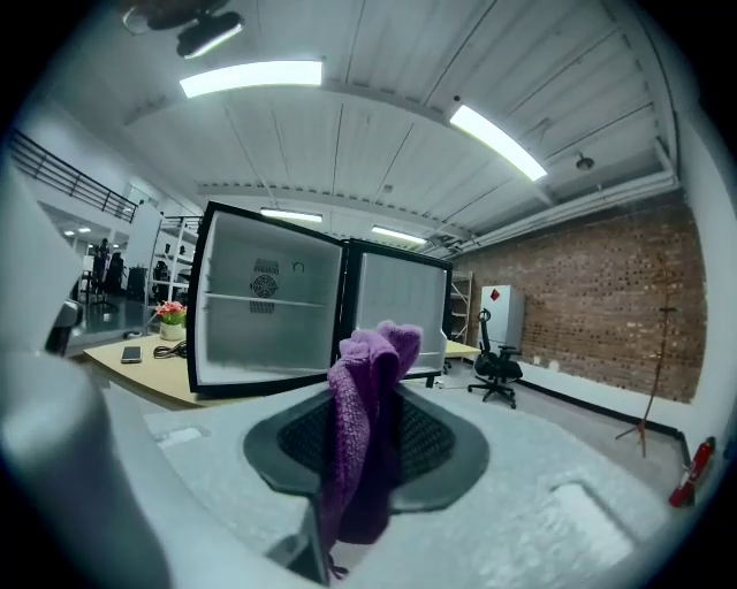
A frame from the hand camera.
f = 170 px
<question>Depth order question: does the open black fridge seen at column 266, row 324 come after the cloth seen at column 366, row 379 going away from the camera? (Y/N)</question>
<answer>Y</answer>
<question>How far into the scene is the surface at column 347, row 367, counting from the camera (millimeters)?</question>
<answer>In this image, the depth of the surface at column 347, row 367 is roughly 80 mm.</answer>
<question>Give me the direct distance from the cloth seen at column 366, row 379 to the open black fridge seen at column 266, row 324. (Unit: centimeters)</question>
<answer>Between the cloth seen at column 366, row 379 and the open black fridge seen at column 266, row 324, the distance is 63.3 cm.</answer>
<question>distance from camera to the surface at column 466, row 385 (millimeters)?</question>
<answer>The camera is separated from the surface at column 466, row 385 by 2103 mm.</answer>
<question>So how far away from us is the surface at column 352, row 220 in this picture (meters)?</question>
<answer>Looking through the camera, the surface at column 352, row 220 is about 3.445 m away.</answer>
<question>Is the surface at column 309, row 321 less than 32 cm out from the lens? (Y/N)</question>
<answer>N</answer>
